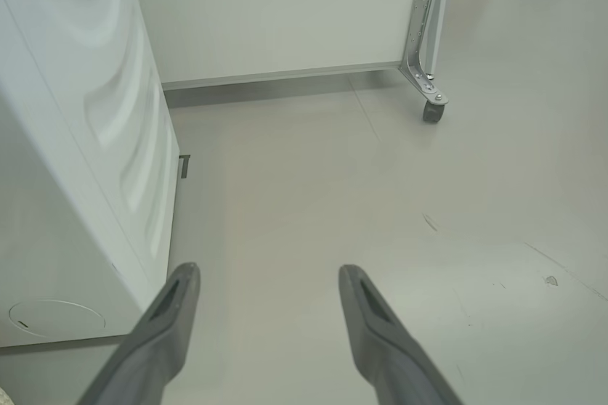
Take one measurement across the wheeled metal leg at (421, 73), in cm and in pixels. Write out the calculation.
Real size: about 25.2 cm
Edges: (412, 9), (429, 121)
Size in pixels = sqrt((429 - 412)^2 + (121 - 9)^2) = 113 px
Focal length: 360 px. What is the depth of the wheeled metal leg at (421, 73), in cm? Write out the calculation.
Distance = focal length * real size / size in pixels = 360 * 25.2 / 113 = 80.3 cm
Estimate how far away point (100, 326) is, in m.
0.45
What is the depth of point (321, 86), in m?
0.95
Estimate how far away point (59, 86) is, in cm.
28.2
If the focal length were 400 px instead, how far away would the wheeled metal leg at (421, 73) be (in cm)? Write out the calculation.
Distance = focal length * real size / size in pixels = 400 * 25.2 / 113 = 89.2 cm
